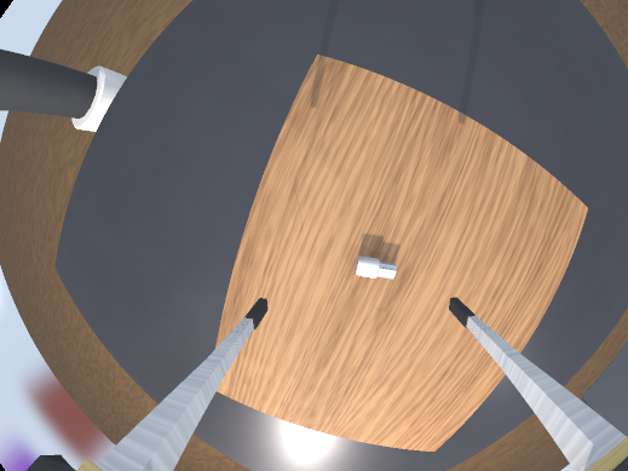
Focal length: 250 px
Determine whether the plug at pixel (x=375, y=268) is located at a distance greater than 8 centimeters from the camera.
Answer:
Yes
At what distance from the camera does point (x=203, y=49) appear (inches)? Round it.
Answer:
8 inches or so.
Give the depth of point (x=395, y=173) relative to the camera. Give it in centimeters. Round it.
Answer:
Depth: 20 centimeters.
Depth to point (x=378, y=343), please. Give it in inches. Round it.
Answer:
It's 9 inches away.
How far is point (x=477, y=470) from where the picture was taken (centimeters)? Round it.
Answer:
Around 113 centimeters.
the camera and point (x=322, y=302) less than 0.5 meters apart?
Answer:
Yes
